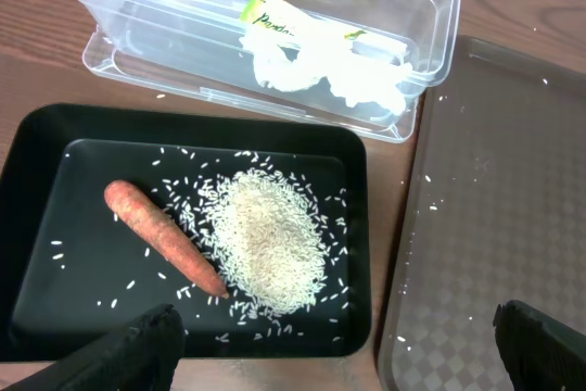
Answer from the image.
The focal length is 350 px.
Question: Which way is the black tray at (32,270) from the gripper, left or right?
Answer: left

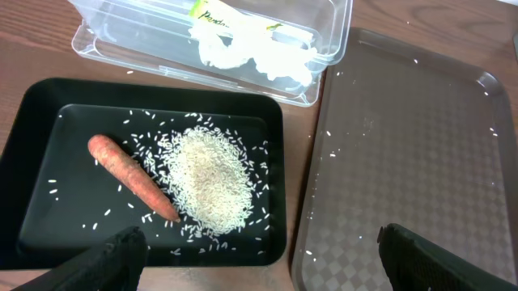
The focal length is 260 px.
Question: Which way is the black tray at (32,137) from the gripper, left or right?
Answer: left

